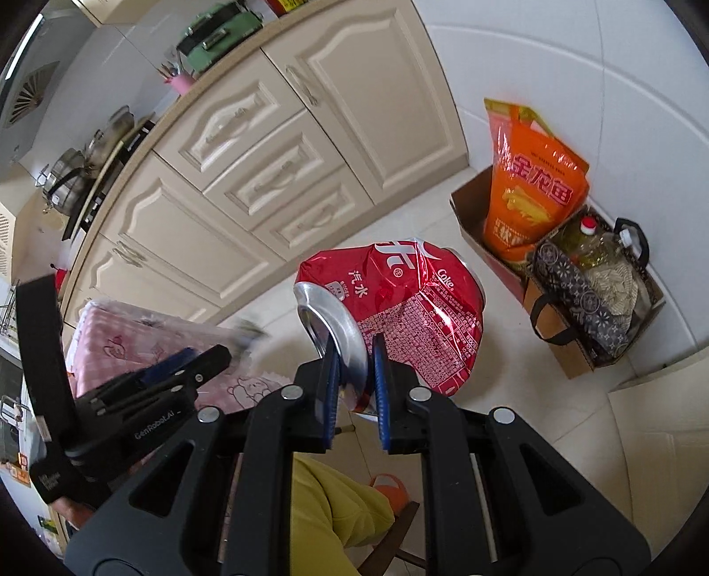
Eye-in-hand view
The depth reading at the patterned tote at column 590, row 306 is 337 millimetres.
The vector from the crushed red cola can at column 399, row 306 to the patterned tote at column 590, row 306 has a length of 422 millimetres.
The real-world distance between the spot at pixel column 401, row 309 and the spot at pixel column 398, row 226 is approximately 877 millimetres.
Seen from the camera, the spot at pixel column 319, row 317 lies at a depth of 119 millimetres.
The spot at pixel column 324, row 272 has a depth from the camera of 150 millimetres.
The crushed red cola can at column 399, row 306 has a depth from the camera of 147 millimetres.
